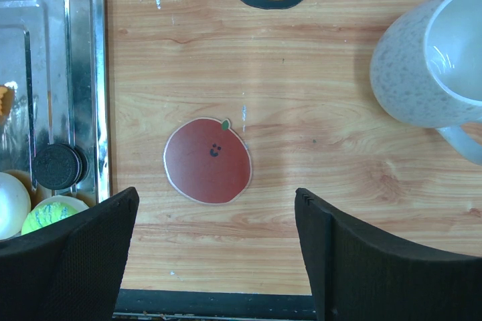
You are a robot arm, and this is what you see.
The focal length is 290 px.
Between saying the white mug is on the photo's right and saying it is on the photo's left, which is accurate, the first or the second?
the first

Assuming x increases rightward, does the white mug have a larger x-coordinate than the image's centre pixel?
yes

